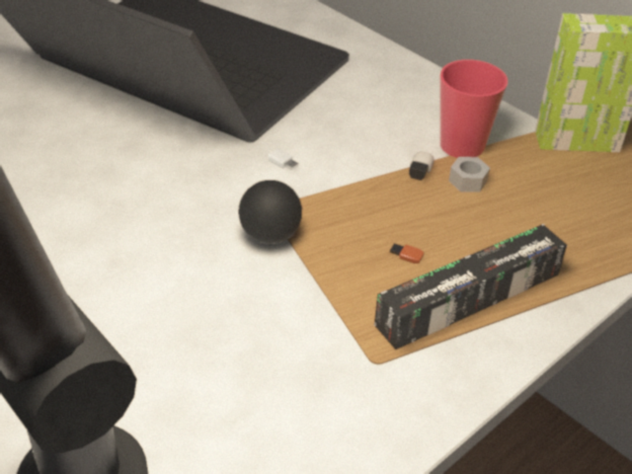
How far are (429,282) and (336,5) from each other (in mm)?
1103

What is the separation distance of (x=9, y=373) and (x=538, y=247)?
0.53 meters

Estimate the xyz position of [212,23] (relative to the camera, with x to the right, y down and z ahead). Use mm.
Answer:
(-145, -300, 1279)

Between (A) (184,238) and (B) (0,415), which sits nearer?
(B) (0,415)

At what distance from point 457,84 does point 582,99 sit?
0.14m

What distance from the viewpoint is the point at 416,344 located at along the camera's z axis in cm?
86.1

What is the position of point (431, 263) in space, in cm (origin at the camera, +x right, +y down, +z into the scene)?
(11.9, 2.7, 94.4)

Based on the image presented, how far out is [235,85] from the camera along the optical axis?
116.2 cm

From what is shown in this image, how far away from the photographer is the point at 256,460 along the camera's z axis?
763 mm

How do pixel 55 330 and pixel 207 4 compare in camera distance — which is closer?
pixel 55 330

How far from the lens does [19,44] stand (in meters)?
1.24

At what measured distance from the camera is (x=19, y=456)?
75.8cm

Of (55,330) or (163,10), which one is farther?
(163,10)

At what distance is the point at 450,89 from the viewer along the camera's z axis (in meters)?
1.02

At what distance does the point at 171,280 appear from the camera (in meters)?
0.92

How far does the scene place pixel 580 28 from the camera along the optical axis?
99.4 centimetres

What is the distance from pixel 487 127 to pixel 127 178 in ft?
1.36
